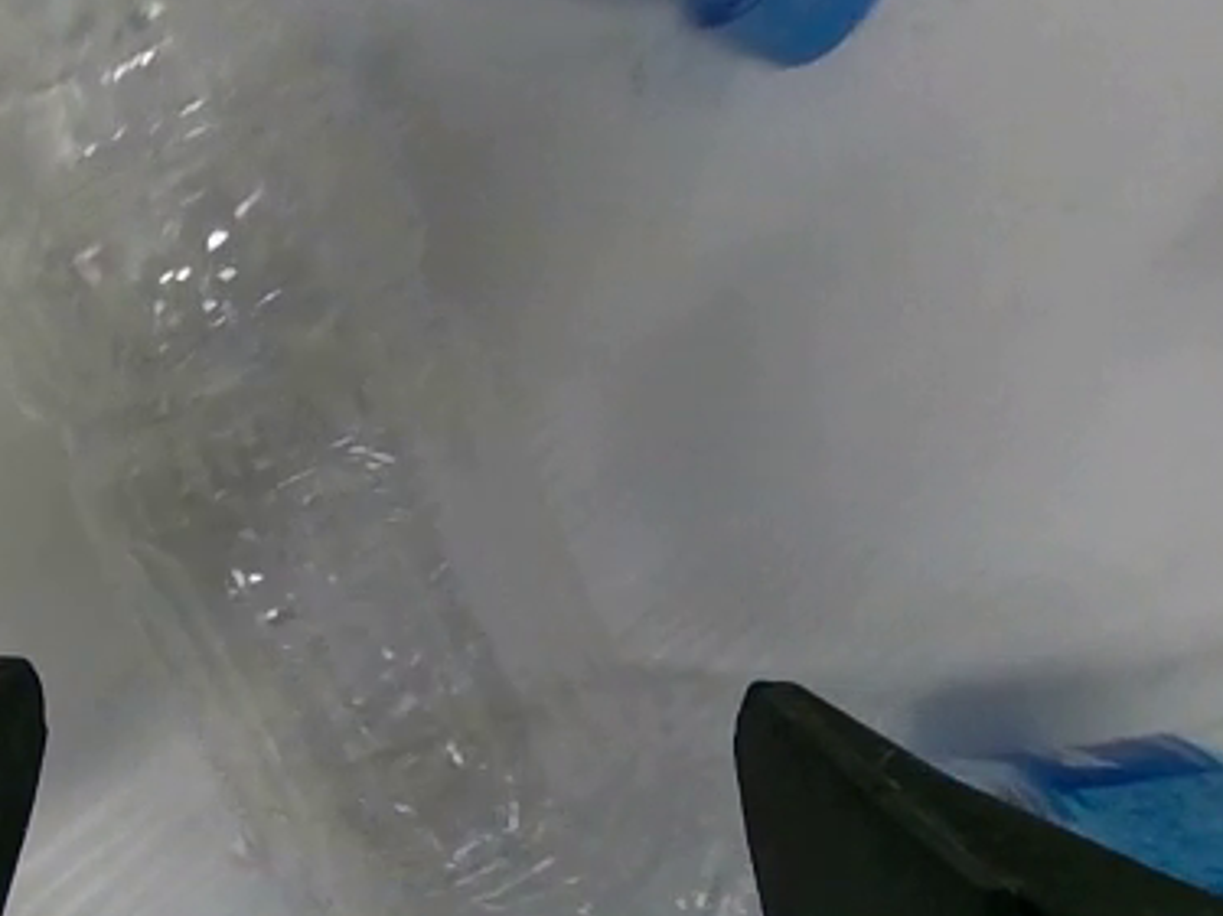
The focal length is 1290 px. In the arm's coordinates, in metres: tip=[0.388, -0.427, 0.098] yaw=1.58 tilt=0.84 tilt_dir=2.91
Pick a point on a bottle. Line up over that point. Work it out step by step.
Bottle: pixel (102, 37)
Spot straight below the gripper: (291, 617)
Gap right in the image ≈ -0.030 m
Gap up in the image ≈ 0.094 m
Image right, in the arm's axes = (cos(yaw), sin(yaw)) = (cos(1.58), sin(1.58)) = (-0.009, 1.000)
Image up, in the arm's axes = (-sin(yaw), cos(yaw)) = (-1.000, -0.009)
Move = gap right * image right + gap up * image up = -0.030 * (-0.009, 1.000) + 0.094 * (-1.000, -0.009) = (-0.094, -0.031) m
Goal = tip + move = (0.388, -0.427) + (-0.094, -0.031) = (0.294, -0.458) m
Length of the move = sqrt((-0.094)^2 + (-0.031)^2) = 0.099 m
Already lined up (within 0.02 m)? 0.099 >= 0.02, so no
